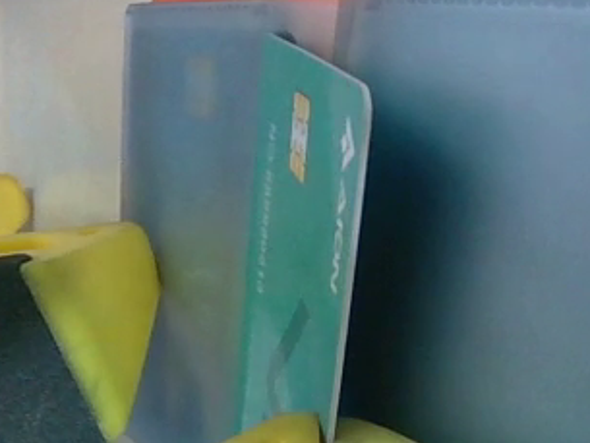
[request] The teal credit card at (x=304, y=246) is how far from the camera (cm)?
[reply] 10 centimetres from the camera.
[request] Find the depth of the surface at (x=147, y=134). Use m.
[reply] I'd say 0.16 metres.
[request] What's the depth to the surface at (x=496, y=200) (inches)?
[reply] Around 3 inches.
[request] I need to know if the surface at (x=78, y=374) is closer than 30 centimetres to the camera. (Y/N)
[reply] Y
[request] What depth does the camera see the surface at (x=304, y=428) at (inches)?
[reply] Close to 3 inches.
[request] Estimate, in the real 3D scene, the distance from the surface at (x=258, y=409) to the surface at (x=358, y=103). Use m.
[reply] ~0.05 metres
